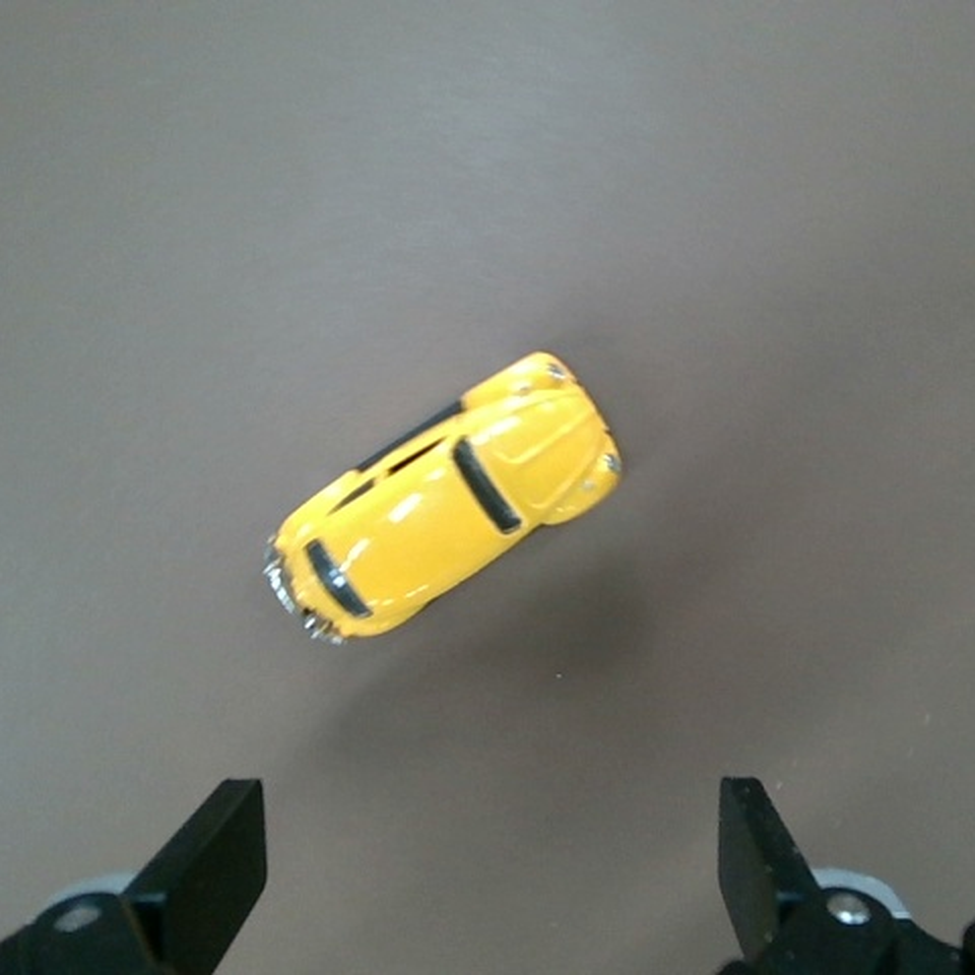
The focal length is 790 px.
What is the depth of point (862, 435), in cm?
24.5
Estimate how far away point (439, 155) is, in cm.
22.4
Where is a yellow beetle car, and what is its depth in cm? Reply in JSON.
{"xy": [516, 458], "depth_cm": 21.6}
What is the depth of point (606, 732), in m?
0.262
